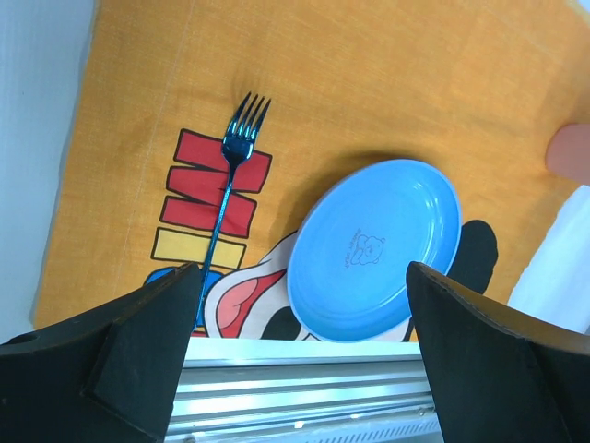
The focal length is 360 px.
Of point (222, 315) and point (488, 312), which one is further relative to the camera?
point (222, 315)

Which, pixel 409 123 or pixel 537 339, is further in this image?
pixel 409 123

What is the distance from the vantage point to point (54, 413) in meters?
0.065

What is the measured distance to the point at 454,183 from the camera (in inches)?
15.18

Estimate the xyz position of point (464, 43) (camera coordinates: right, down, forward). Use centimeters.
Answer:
(14.9, -16.2, 32.3)

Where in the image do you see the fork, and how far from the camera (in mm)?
(231, 185), 286 mm

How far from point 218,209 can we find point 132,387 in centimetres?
20.6

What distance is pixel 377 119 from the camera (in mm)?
315

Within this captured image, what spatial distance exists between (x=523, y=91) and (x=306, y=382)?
1.312ft

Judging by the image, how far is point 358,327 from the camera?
0.392 meters

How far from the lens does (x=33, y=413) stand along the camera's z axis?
0.061 m

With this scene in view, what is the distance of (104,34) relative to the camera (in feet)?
0.711

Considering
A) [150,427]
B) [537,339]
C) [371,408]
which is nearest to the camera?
[537,339]

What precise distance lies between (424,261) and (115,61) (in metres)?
0.344

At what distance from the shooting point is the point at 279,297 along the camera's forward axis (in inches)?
13.76

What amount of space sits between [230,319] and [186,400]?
0.327 feet

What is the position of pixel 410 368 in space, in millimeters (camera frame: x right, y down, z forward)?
(156, 206, 502)

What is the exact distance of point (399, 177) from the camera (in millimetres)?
341
